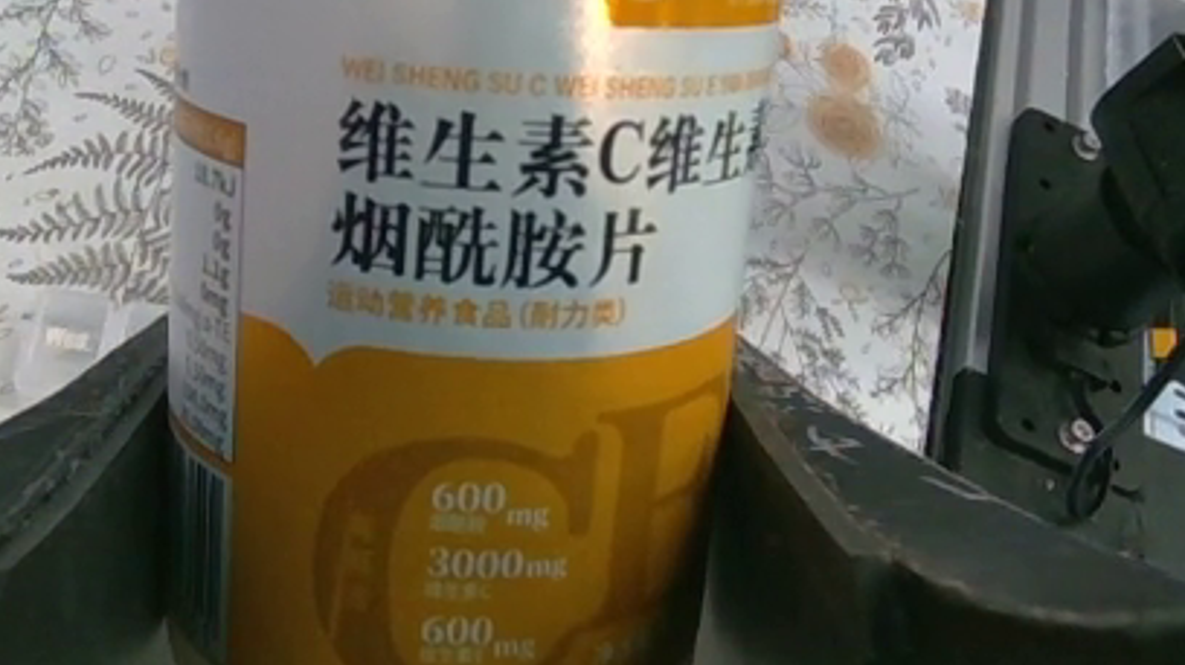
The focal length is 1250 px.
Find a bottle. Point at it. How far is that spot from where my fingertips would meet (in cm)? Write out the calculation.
Where the fingertips would meet: pixel (440, 331), depth ≈ 14.9 cm
Bottle: pixel (483, 13), depth ≈ 8.4 cm
Forward = object depth − fingertip depth = 8.4 − 14.9 = -6.5 cm
Right of the fingertips ≈ 0.4 cm
Down from the fingertips ≈ -2.9 cm
Straight-line distance = √(forward² + right² + down²) = √((-6.5)² + 0.4² + (-2.9)²) = 7.1 cm
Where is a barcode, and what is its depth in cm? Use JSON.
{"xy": [201, 593], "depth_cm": 10.5}
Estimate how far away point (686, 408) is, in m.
0.100
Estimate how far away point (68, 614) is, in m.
0.086
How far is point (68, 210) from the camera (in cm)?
48.6
